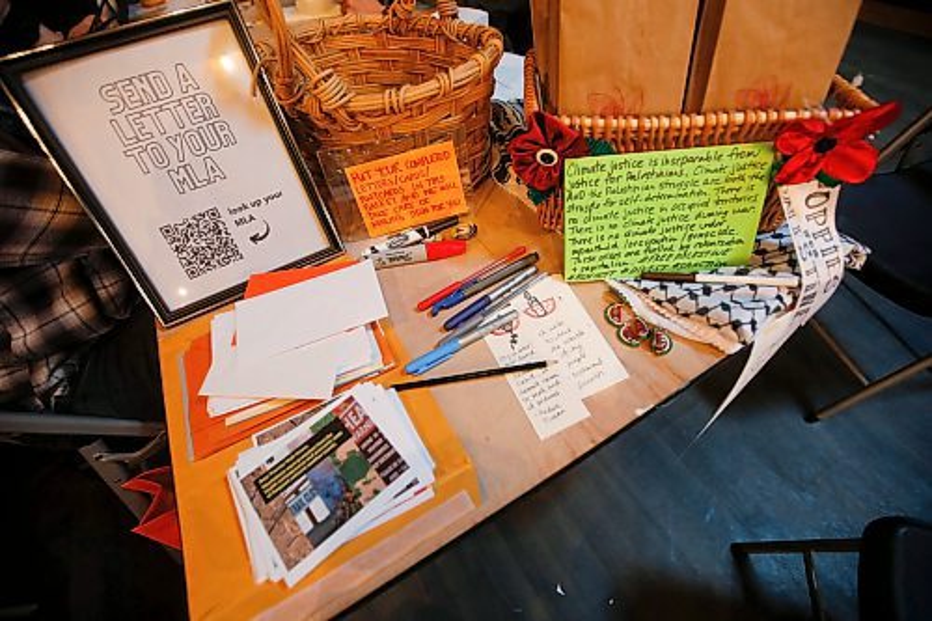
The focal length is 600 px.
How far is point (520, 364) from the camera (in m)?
0.550
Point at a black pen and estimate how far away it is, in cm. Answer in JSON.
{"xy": [472, 375], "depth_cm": 54.6}
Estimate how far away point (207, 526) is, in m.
0.471
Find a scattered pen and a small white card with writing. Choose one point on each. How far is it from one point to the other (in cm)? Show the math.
Scattered pen: pixel (726, 278), depth ~ 57.2 cm
Small white card with writing: pixel (560, 345), depth ~ 56.2 cm
Gap in the image plane ~ 17.1 cm
Depth gap = 57.2 - 56.2 = 1.0 cm
Total distance = sqrt(gap in the image plane**2 + depth gap**2) = sqrt(17.1**2 + 1.0**2) = 17.1 cm
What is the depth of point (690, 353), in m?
0.553
